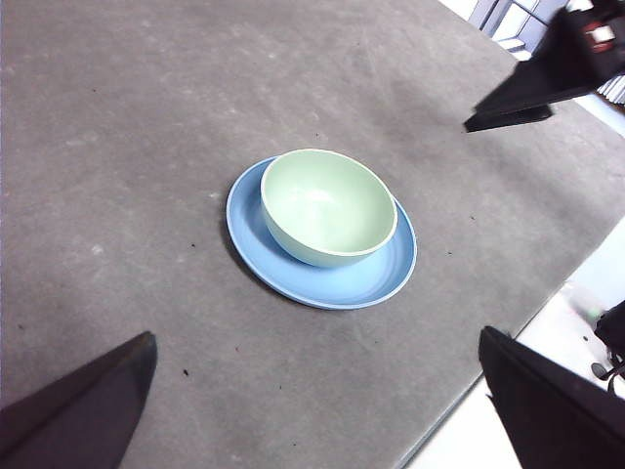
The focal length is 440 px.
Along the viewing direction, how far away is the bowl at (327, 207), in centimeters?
48.7 centimeters
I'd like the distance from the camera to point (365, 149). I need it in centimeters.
59.4 centimeters
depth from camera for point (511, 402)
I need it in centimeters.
10.4 centimeters
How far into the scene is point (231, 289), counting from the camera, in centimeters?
39.9 centimeters
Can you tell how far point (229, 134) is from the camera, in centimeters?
53.2 centimeters
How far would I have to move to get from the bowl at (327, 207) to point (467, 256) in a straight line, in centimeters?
17.6 centimeters
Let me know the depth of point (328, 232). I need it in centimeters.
47.0 centimeters
